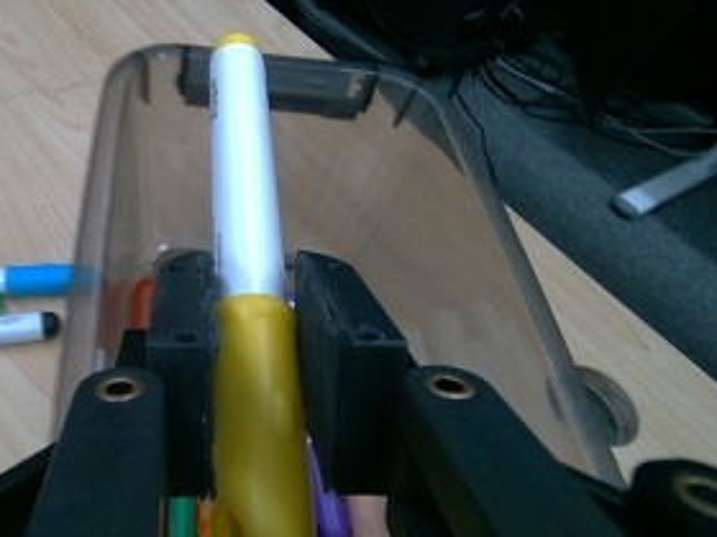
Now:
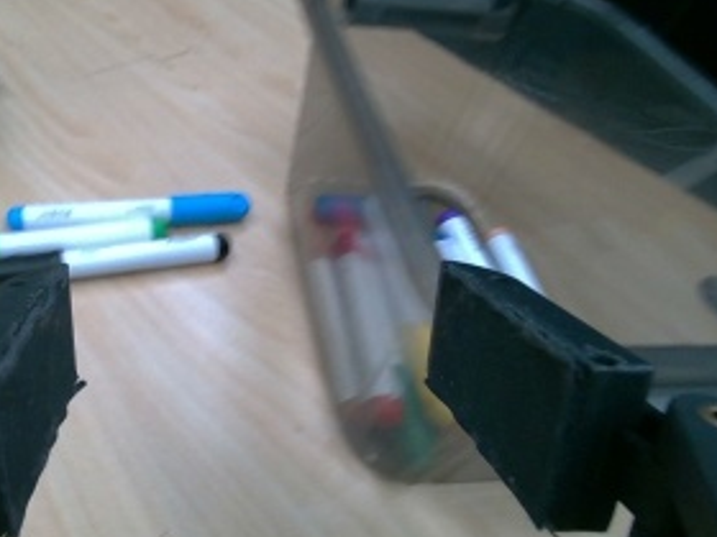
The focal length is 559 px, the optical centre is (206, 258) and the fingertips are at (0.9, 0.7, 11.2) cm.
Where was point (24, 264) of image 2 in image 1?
out of view
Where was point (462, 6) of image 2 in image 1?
[306, 88]
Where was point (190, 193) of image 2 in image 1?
[31, 263]
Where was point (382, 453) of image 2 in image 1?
out of view
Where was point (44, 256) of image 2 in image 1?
out of view
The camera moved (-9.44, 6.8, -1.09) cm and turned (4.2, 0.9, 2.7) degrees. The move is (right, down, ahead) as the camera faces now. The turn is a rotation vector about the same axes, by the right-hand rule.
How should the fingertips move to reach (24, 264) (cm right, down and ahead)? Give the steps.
Match in image 1: out of view, so can't triangulate
Estimated depth ≈ 27.7 cm
Right of the camera = (x - centre x) * depth / focal length = (24 - 206) * 27.7 / 559 = -9.0 cm
Down from the camera = (y - centre y) * depth / focal length = (264 - 258) * 27.7 / 559 = 0.3 cm
Offset = (right, down, depth) - fingertips = (-9.0, 0.3, 27.7) - (0.9, 0.7, 11.2) = (-9.9, -0.4, 16.5) cm
Between the fingers? no
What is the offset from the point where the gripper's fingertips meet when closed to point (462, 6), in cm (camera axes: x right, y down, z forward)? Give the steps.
Match in image 1: (306, 88)
Lens distortion: small
With the camera's turn undone = (306, 88) rotated by (-4.2, -0.9, -2.7) degrees = (288, 128)
Disparity in x = 288 - 462 = -174 px
Pixels from centre = 288 - 206 = 82 px
Depth = (focal length * move right - pixels from centre * move ahead) / disparity = (559 * (-9.44) - 82 * (-1.09)) / (-174) = (-5276.96 - (-89.38)) / (-174) = -5187.58 / (-174) = 29.8 cm
Right of the camera ≈ 13.8 cm
Down from the camera ≈ -13.6 cm
Offset = (right, down, depth) - fingertips = (13.8, -13.6, 29.8) - (0.9, 0.7, 11.2) = (12.9, -14.3, 18.6) cm
Between the fingers? no
